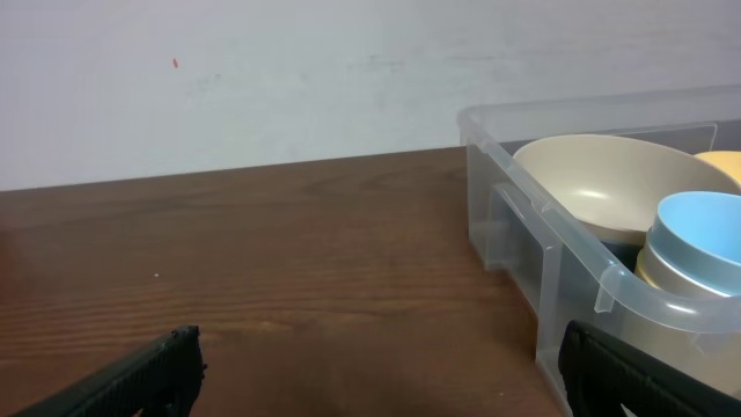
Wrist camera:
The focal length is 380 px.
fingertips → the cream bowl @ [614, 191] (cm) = 37.2
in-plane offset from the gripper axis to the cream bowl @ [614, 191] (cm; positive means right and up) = [24.1, -7.6]
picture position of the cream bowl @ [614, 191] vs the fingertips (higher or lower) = higher
